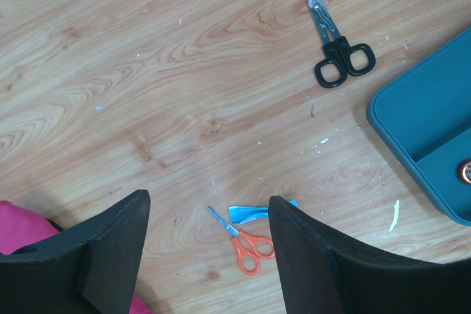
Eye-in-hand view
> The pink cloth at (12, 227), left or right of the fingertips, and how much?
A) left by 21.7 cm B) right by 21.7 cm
A) left by 21.7 cm
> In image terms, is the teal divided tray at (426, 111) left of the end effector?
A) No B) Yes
A) No
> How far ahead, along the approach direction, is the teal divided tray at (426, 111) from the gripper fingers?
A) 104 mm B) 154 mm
B) 154 mm
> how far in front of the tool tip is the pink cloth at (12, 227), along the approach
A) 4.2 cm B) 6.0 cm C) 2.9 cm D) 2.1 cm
B) 6.0 cm
